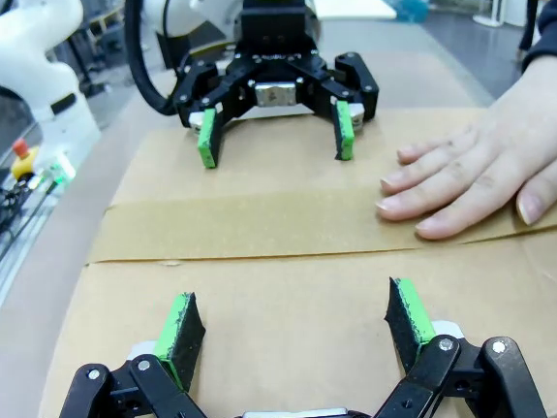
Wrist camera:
- How far back from the lens is pixel (25, 0)?
- 41.4 centimeters
- How far back from the lens is pixel (415, 98)?
- 49.4 centimeters
- How far back from the lens is pixel (36, 204)?
- 59.7 centimeters
